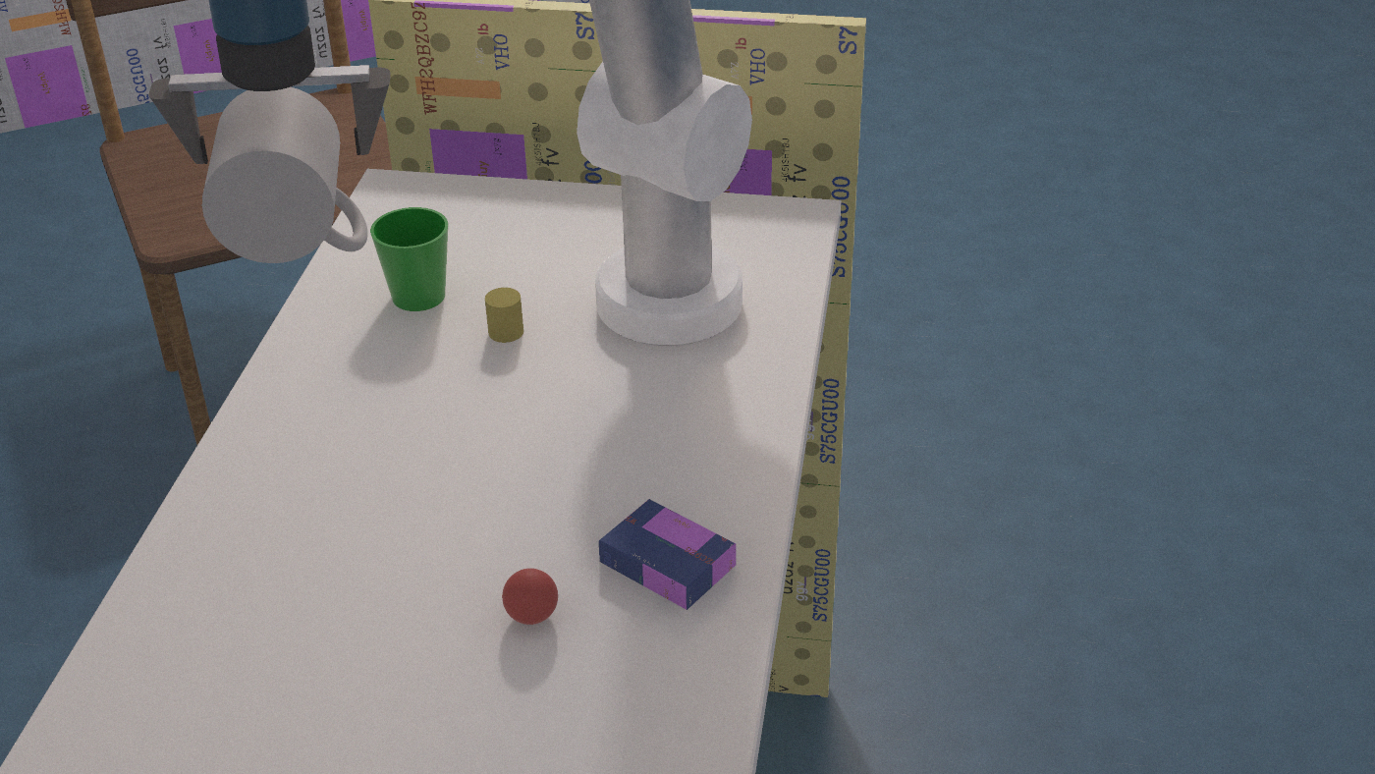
Determine whether pixel <800, 564> is positioned farther from the camera than the cylinder at <504, 314>.
Answer:
Yep.
I'd like the distance from the camera to the box at <668, 553>. (Unit: feet)
Answer:
~4.1 feet.
Distance of the cup at <412, 255> from the lens? (Unit: feet)
Answer:
~4.9 feet.
How far does the camera sit from the ball at <529, 596>? (Unit: feet)
Answer:
~3.9 feet.
Say the depth of pixel <844, 732>. (Unit: feet)
Answer:
~7.4 feet.
Looking at this photo, is pixel <606, 259> farther from the camera than pixel <292, 127>?
Answer:
Yep.
